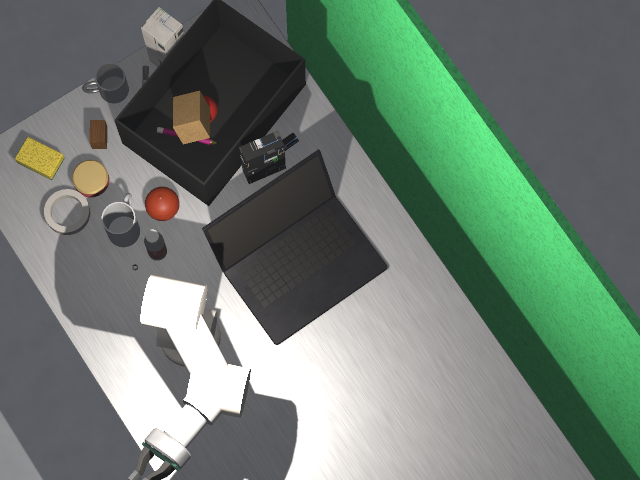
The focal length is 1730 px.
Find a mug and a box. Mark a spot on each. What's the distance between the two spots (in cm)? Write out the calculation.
Mug: at (109, 83), depth ≈ 415.7 cm
Box: at (161, 35), depth ≈ 396.2 cm
Offset in the image plane ≈ 17.0 cm
Depth offset = 415.7 - 396.2 = 19.5 cm
Total distance = √(offset in the image plane² + depth offset²) = √(17.0² + 19.5²) = 25.9 cm
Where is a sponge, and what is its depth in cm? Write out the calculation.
Location: (39, 158)
Edge pixels: (20, 148), (58, 167)
Apparent size = √((58 - 20)² + (167 - 148)²) = 42 px
Real size ≈ 10.3 cm
Distance from the camera = focal length × real size / apparent size = 1730 × 10.3 / 42 = 424.3 cm
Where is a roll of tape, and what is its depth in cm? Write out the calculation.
Location: (59, 197)
Edge pixels: (44, 212), (89, 212)
Apparent size = 89 - 44 = 45 px
Real size ≈ 10.5 cm
Distance from the camera = focal length × real size / apparent size = 1730 × 10.5 / 45 = 403.7 cm
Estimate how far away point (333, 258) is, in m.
4.035
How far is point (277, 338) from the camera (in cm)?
398.6
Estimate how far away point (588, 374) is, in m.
3.919
